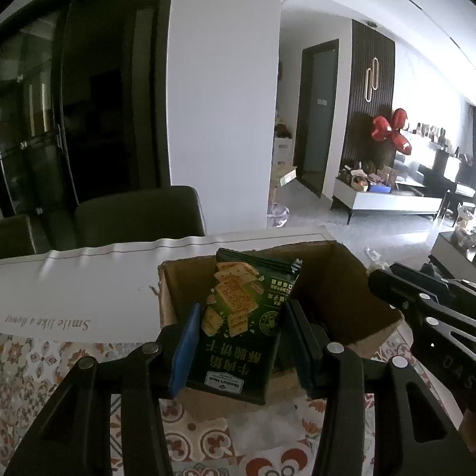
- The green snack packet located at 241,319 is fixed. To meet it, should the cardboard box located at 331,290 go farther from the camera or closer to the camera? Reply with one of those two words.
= closer
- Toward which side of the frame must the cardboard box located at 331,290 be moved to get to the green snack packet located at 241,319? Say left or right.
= left
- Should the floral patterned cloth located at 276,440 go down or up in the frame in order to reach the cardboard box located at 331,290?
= up
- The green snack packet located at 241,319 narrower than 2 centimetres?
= no
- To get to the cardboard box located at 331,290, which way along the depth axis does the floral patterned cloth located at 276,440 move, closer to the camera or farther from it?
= farther
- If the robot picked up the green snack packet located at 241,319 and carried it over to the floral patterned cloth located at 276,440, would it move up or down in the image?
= down
